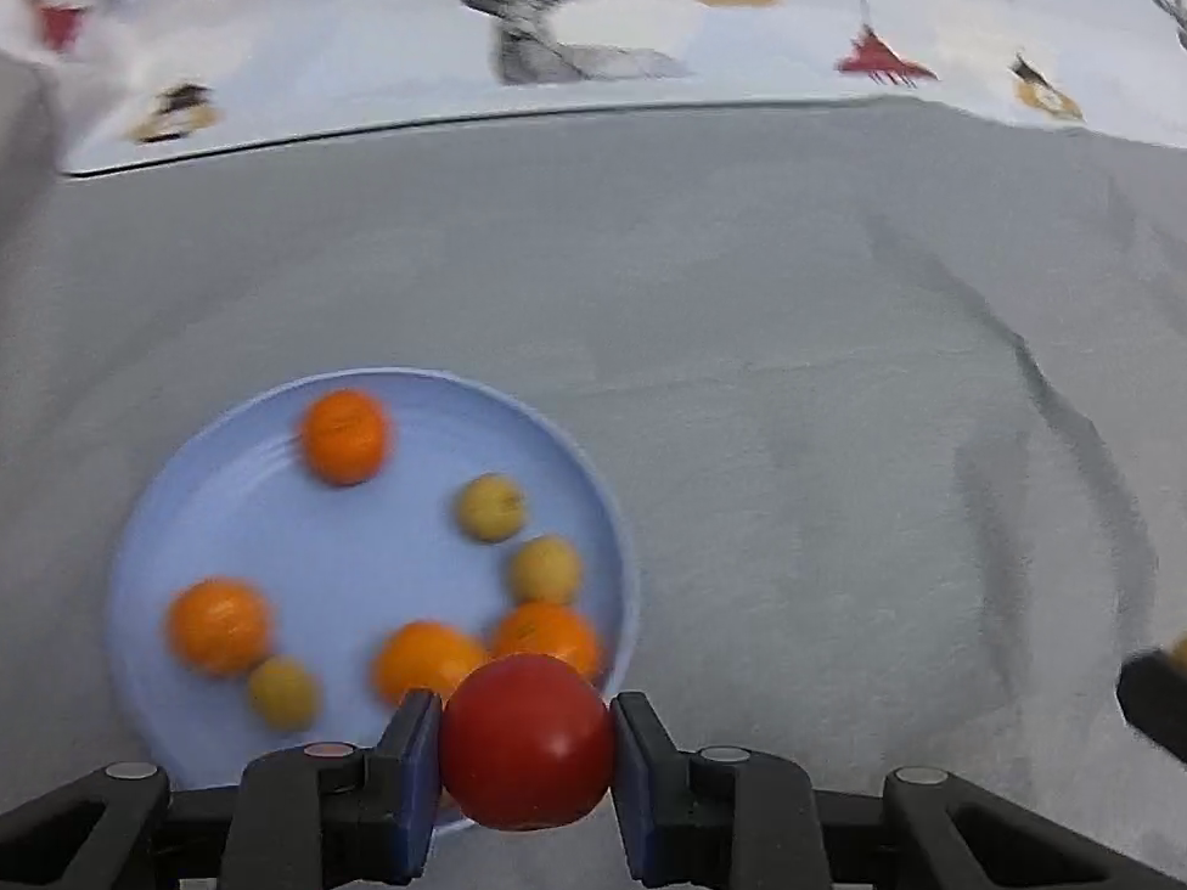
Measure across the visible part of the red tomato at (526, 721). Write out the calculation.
Physical size ≈ 2.8 cm
Opposite edges: (526, 654), (526, 829)
Apparent size = 829 − 654 = 175 px
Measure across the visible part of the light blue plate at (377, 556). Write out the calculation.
Physical size ≈ 19.8 cm
Opposite edges: (108, 617), (612, 501)
Apparent size = √((612 − 108)² + (617 − 501)²) = 517 px
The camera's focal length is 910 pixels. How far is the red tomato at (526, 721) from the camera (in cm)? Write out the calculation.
Depth = focal length × physical size ÷ apparent size = 910 × 2.8 ÷ 175 = 14.6 cm
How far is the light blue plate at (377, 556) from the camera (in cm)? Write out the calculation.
Depth = focal length × physical size ÷ apparent size = 910 × 19.8 ÷ 517 = 34.9 cm
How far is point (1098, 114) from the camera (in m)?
0.54
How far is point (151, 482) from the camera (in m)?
0.37
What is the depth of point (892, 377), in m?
0.41
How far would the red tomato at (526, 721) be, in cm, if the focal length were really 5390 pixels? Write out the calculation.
Depth = focal length × physical size ÷ apparent size = 5390 × 2.8 ÷ 175 = 86.2 cm
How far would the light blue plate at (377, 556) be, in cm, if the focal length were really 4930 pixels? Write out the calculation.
Depth = focal length × physical size ÷ apparent size = 4930 × 19.8 ÷ 517 = 188.8 cm
